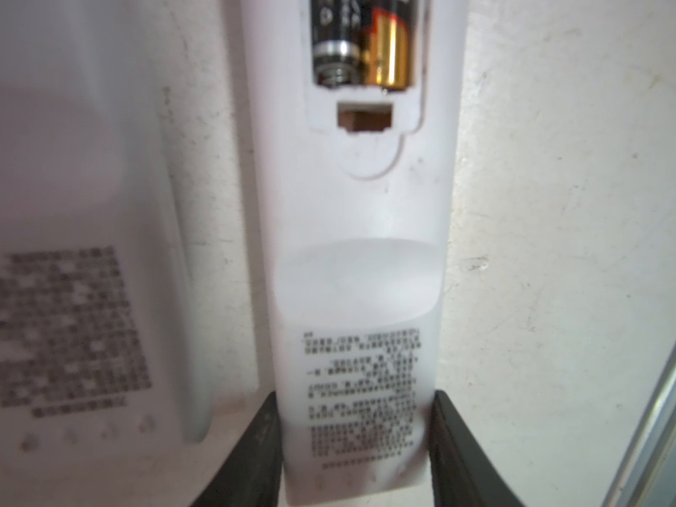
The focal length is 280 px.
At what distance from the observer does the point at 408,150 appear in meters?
0.06

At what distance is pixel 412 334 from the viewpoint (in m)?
0.07

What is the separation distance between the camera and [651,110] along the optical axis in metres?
0.08

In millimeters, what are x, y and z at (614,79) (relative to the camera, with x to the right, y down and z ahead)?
(83, -49, 79)

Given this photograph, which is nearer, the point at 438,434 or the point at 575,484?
the point at 438,434

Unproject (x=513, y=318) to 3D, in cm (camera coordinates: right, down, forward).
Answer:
(6.3, 2.2, 9.9)

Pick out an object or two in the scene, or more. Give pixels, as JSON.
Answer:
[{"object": "white remote", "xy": [358, 220]}]

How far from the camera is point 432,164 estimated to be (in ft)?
0.21

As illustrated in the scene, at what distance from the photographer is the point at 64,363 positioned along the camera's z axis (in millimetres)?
68

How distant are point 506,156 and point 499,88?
0.059 feet

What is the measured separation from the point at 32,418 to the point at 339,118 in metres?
0.10

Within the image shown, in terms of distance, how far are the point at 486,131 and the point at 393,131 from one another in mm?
36

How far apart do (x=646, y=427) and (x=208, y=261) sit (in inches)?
7.75

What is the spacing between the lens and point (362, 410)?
0.08 m

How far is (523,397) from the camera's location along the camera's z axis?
10.9 cm

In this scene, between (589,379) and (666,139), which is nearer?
(666,139)

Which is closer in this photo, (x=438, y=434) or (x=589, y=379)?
(x=438, y=434)

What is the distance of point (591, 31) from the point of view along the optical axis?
0.07 m
